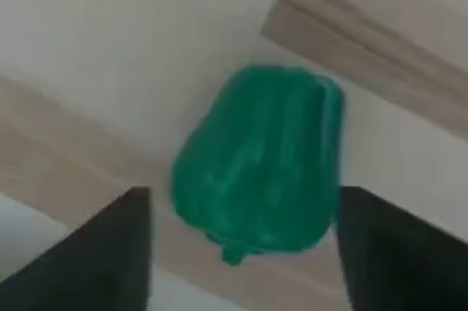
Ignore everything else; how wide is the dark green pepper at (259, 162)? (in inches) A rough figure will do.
Something like 2 in.
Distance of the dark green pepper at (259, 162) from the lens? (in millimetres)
Approximately 146 mm.
